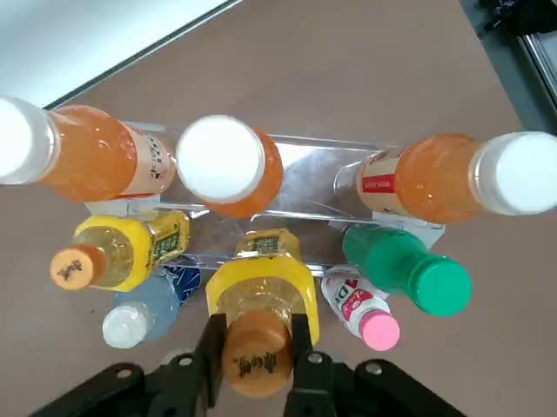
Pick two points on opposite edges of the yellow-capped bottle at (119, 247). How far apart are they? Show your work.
Actual size ≈ 5.9 cm
Edges: (118, 217), (122, 290)
Apparent size = √((122 − 118)² + (290 − 217)²) = 73 px
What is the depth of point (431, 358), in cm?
55.5
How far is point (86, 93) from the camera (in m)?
0.515
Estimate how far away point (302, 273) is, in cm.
20.2
